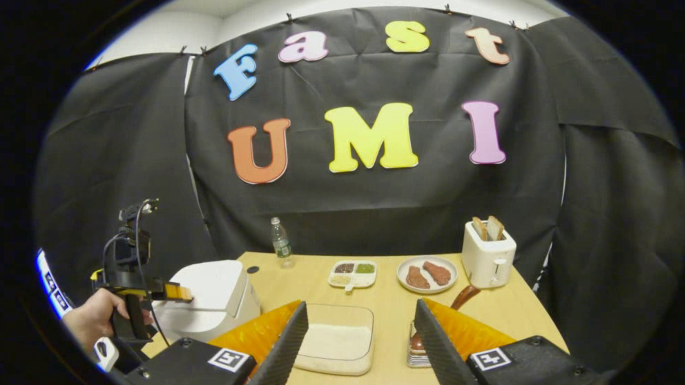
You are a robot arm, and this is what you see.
- From this vantage point, how far off is the white toaster? Answer in cm.
= 48.0
- Tell me if the cooker is nearer to the camera than 16 centimeters.
= Nope.
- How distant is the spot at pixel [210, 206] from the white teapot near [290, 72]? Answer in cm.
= White teapot not visible.
